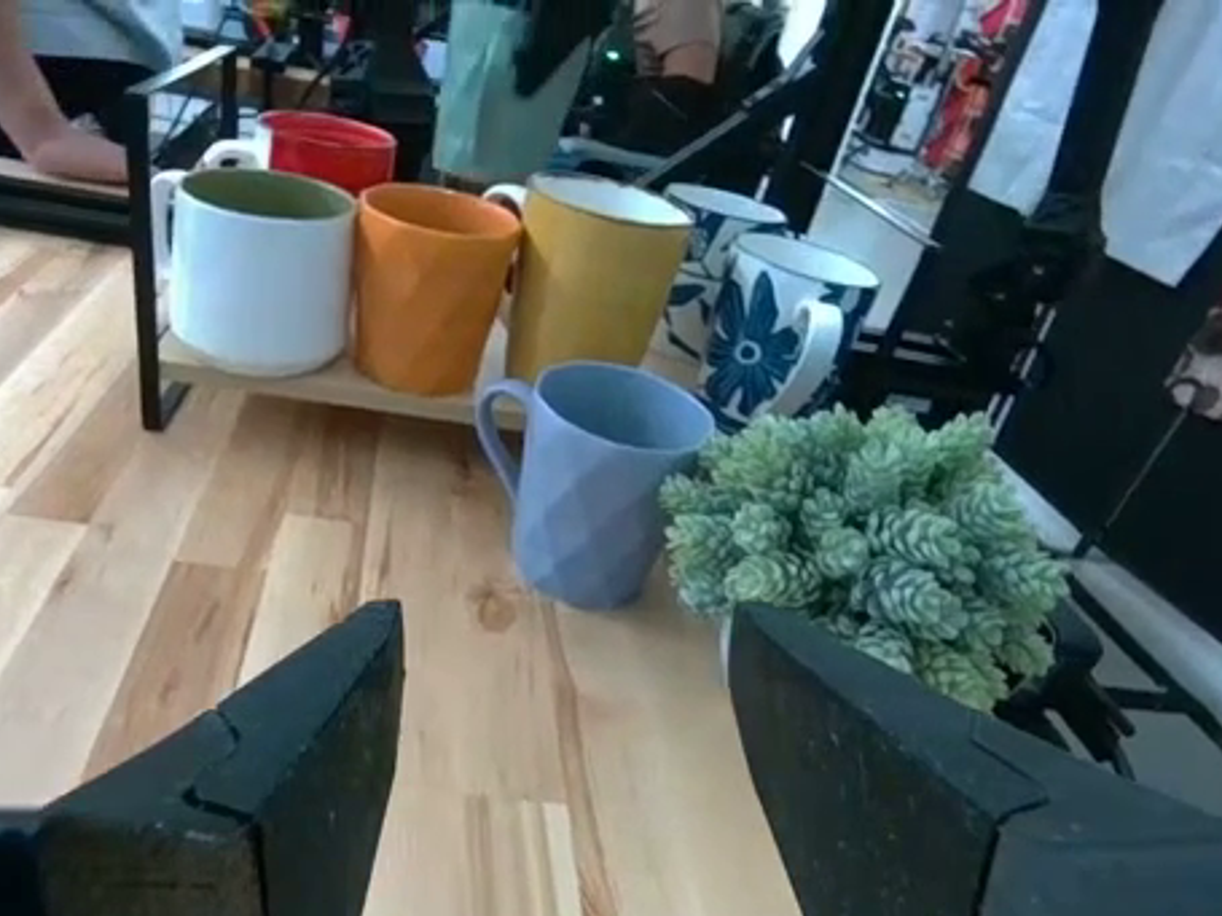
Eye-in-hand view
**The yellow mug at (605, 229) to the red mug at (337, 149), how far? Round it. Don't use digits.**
twenty-two centimetres

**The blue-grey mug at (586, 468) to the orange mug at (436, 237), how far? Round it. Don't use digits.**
fifteen centimetres

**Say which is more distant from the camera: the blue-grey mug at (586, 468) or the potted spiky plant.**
the blue-grey mug

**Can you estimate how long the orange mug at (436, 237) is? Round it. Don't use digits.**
twelve centimetres

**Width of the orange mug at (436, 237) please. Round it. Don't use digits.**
eight centimetres

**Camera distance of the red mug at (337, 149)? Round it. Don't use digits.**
fifty-six centimetres

